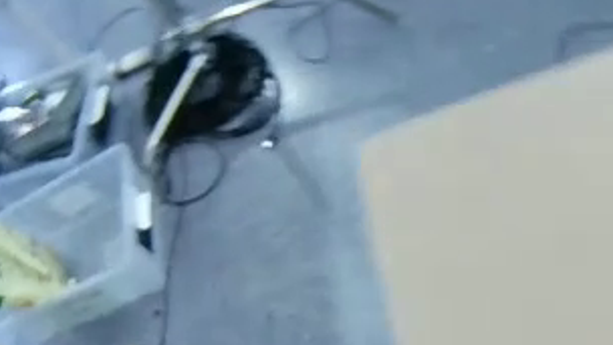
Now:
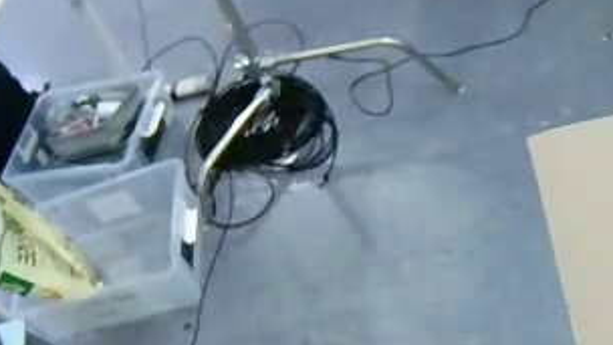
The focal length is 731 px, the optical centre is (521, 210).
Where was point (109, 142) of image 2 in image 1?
[61, 134]
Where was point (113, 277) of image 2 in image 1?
[82, 273]
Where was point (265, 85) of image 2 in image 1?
[196, 52]
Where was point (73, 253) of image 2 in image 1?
[39, 256]
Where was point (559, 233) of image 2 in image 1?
[385, 268]
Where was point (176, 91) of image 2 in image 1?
[121, 68]
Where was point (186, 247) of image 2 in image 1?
[143, 234]
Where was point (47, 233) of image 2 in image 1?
[10, 242]
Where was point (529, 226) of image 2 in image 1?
hidden
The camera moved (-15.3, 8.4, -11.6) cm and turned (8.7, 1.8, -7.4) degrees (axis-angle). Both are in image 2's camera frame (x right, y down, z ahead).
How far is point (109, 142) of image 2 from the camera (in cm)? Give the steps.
Same point in image 1: (61, 134)
Lens distortion: too large to triangulate
Depth by eye ≈ 184.4 cm
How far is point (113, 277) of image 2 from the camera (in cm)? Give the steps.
Same point in image 1: (82, 273)
Lens distortion: too large to triangulate
Depth by eye ≈ 173.2 cm
